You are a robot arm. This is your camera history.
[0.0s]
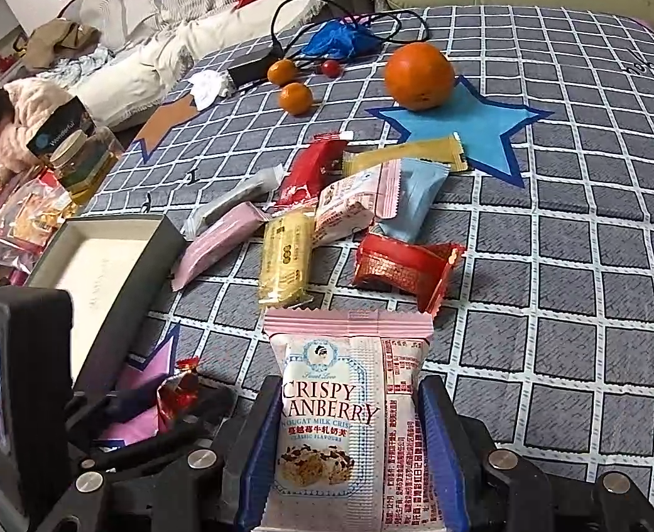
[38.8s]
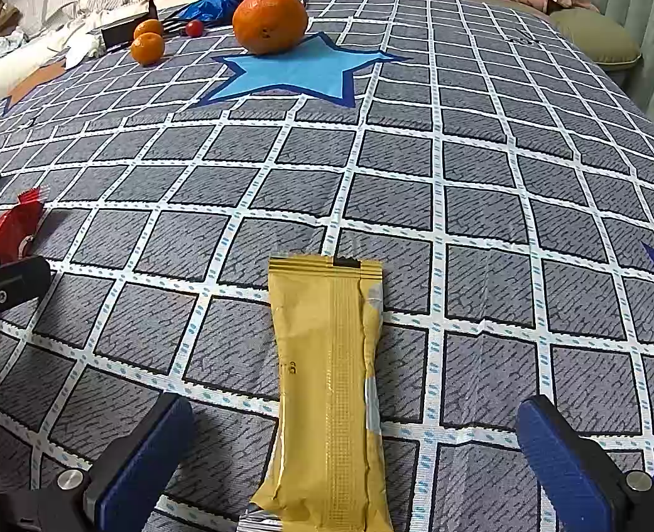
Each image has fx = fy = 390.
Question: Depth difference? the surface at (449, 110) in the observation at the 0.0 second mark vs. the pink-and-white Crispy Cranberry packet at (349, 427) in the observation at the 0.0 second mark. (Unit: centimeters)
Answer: 22.4

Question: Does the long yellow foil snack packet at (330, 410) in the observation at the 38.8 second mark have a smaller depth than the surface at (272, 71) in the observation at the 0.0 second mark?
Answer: Yes.

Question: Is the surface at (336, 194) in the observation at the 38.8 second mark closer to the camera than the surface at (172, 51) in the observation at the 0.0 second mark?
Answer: Yes.

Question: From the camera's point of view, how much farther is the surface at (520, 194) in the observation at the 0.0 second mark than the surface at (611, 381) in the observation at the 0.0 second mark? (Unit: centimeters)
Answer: 8.4

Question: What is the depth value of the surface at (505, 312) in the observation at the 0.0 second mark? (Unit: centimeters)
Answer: 20.0

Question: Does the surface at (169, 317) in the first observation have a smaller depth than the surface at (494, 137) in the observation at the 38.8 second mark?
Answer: No.

